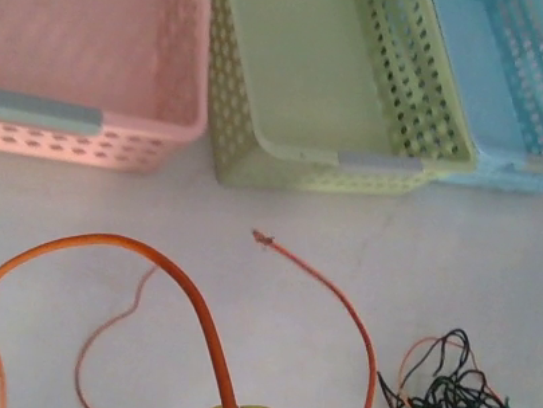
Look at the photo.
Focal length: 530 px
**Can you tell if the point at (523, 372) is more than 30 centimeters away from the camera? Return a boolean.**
True

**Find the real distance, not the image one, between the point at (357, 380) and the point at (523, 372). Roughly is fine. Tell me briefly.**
Best guess: 20 centimeters.

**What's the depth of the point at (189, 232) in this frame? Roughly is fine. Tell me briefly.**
About 39 centimeters from the camera.

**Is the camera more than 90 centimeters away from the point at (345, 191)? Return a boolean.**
False

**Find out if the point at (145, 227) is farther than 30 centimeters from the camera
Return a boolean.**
True

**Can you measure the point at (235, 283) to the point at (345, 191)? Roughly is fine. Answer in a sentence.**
I'd say 14 centimeters.

